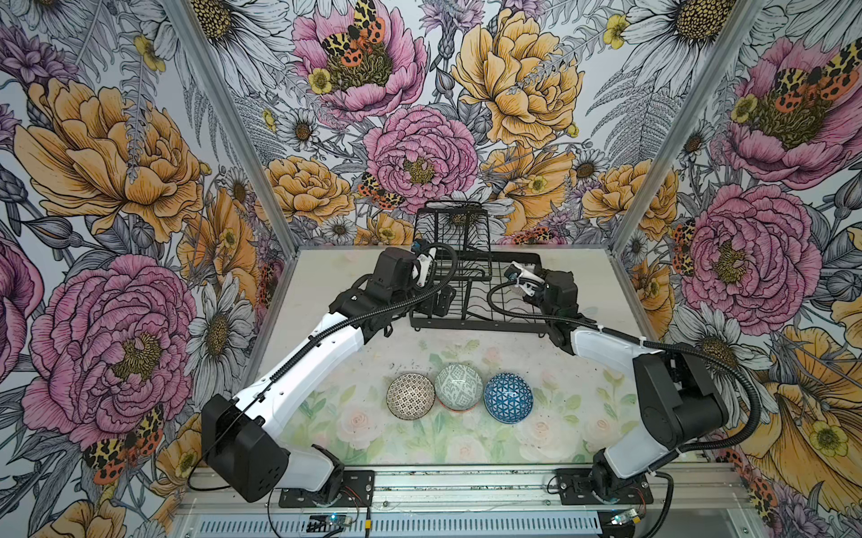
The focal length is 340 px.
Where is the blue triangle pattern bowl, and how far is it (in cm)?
(508, 398), 85.6 cm
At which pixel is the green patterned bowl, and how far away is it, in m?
(459, 387), 0.880 m
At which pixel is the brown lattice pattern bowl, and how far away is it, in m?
(411, 396), 0.879 m
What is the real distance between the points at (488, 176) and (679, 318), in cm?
68.6
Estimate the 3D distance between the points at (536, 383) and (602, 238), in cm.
66.0
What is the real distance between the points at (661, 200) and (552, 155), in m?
0.361
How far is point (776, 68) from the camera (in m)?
0.683
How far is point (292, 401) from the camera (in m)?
0.449
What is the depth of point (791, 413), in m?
0.661
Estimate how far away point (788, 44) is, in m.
0.661
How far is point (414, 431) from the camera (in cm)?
83.9
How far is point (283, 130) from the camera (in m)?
0.941
